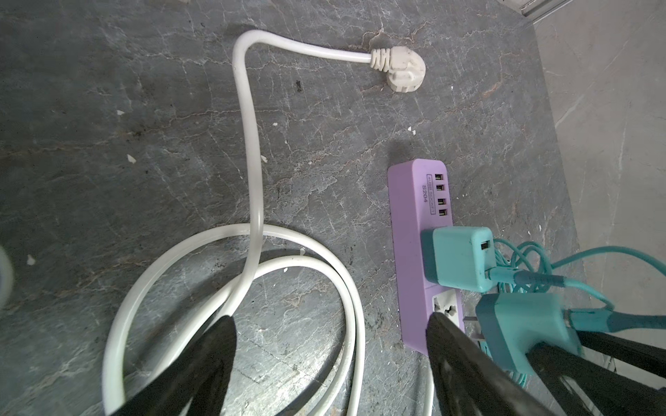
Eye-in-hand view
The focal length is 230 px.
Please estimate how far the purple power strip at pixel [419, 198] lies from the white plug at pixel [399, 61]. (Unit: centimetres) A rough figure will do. 11 centimetres
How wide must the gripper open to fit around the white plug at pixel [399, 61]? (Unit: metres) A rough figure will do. 0.04 metres
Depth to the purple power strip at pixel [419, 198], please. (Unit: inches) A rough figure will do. 8 inches
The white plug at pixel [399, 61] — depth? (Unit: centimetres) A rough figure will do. 20 centimetres
